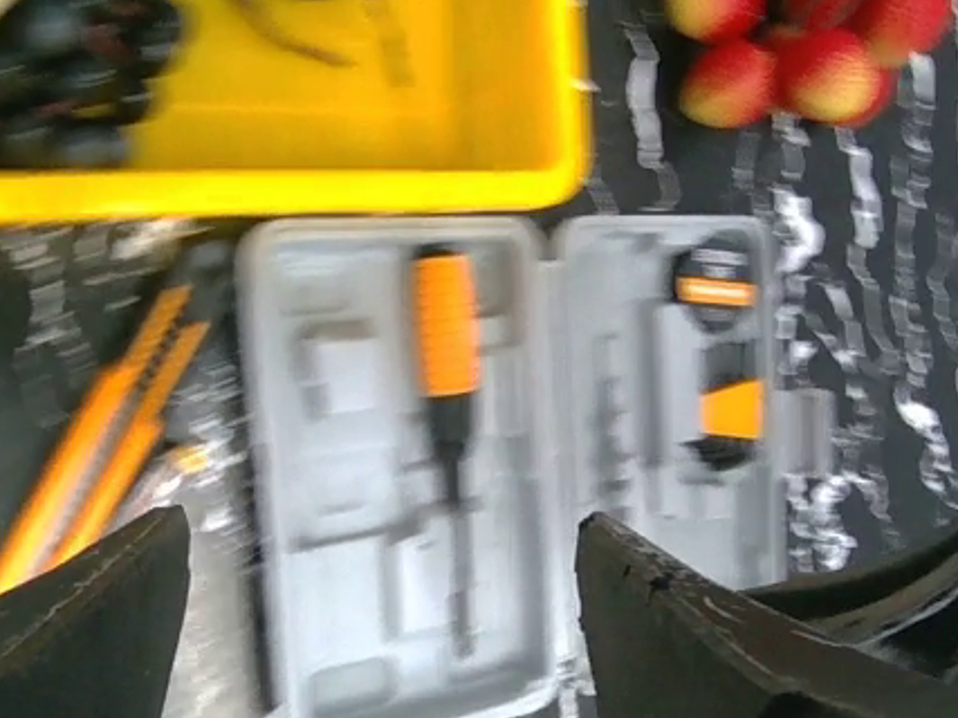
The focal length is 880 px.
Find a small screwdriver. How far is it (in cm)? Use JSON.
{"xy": [447, 342], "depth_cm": 33.4}
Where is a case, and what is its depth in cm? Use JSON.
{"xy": [627, 400], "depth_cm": 38.8}
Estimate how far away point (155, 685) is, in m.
0.130
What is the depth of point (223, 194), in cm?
25.6
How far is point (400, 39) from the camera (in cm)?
33.8
